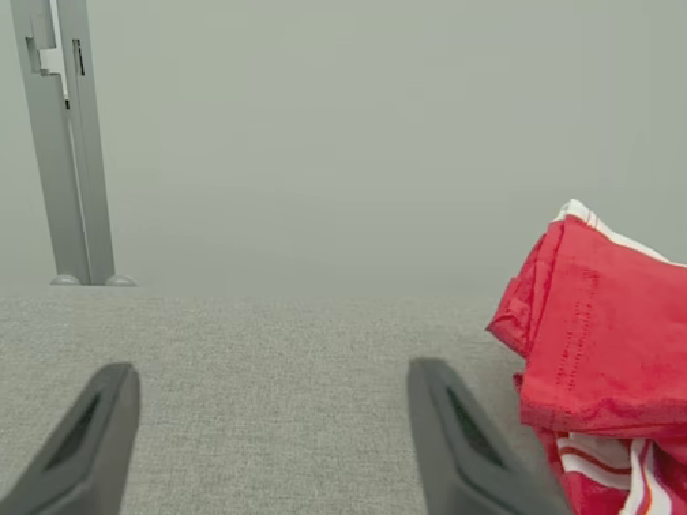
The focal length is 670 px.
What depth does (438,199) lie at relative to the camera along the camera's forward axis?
29.63 inches

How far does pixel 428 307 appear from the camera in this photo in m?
0.450

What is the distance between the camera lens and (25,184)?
2.386 ft

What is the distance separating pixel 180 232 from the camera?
75.8 centimetres

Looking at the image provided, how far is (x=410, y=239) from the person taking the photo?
76.9cm

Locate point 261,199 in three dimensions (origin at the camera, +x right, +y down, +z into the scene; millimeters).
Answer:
(-91, -63, 745)

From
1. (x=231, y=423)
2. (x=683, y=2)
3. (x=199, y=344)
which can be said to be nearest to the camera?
(x=231, y=423)

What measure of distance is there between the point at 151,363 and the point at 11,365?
0.257 ft

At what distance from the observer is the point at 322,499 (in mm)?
270

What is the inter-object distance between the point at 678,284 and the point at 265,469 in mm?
194

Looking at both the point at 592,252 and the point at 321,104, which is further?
the point at 321,104

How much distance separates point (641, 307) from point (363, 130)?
46.4 cm

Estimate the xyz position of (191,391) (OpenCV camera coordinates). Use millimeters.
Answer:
(-77, 69, 332)

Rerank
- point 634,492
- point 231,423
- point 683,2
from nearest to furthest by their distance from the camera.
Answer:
point 634,492 → point 231,423 → point 683,2

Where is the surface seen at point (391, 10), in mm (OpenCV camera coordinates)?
(44, -234, 679)

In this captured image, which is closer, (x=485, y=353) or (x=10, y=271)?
(x=485, y=353)

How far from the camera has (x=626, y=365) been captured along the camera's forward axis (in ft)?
0.896

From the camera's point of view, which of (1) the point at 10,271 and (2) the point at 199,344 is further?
(1) the point at 10,271

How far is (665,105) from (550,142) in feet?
0.366

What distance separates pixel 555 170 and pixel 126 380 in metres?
0.702

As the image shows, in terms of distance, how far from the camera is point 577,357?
276 millimetres

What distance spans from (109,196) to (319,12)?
295mm

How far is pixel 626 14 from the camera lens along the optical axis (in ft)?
2.268
